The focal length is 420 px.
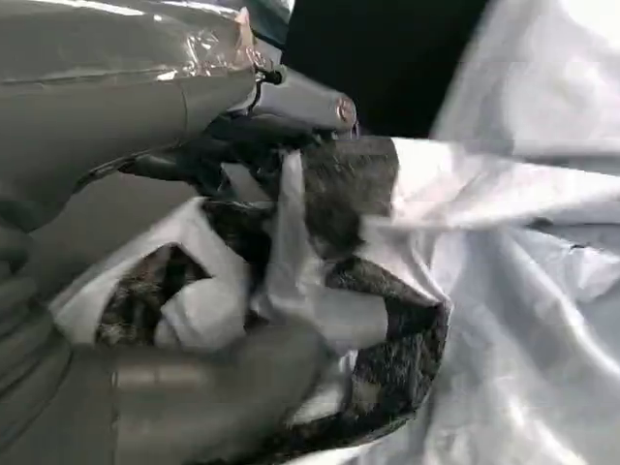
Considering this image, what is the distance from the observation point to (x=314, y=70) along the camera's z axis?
196mm

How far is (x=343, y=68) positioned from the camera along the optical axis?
0.612ft

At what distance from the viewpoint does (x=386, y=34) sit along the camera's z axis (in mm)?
169

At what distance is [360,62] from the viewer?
0.591 ft
